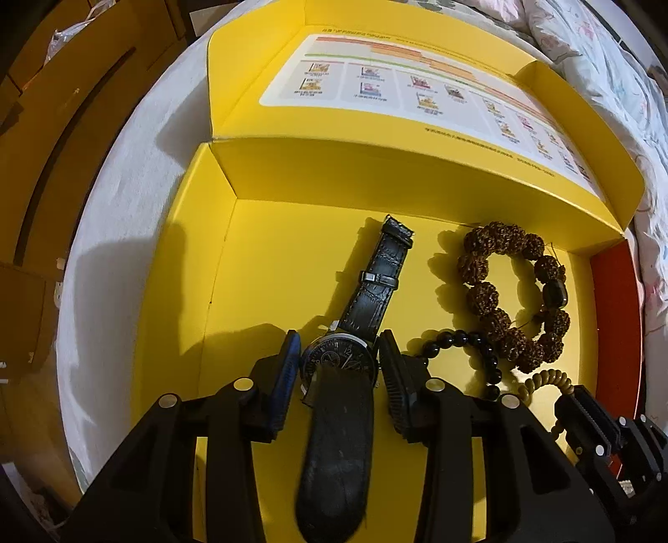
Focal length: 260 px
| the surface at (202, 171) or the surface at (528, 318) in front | The surface at (202, 171). |
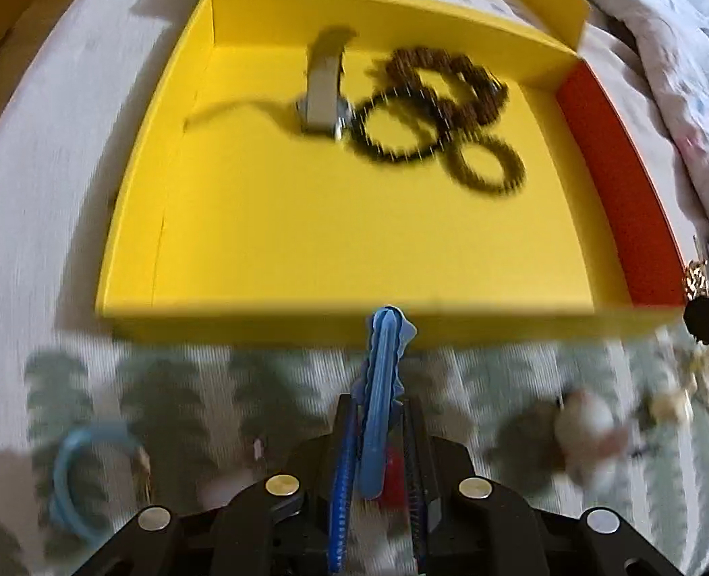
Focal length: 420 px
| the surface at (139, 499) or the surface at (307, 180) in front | The surface at (139, 499). |
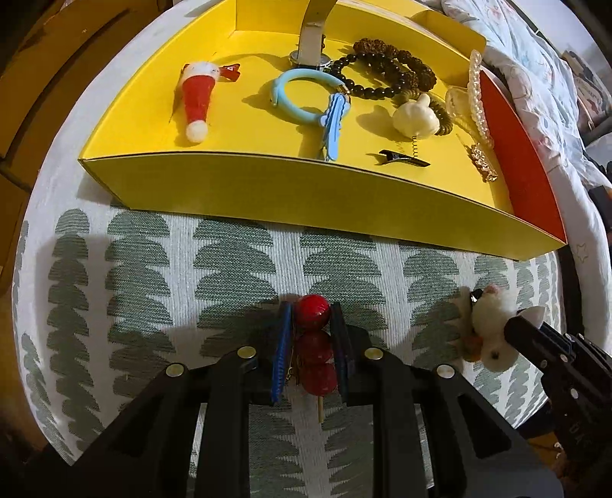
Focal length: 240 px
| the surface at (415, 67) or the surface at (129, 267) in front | The surface at (129, 267). |
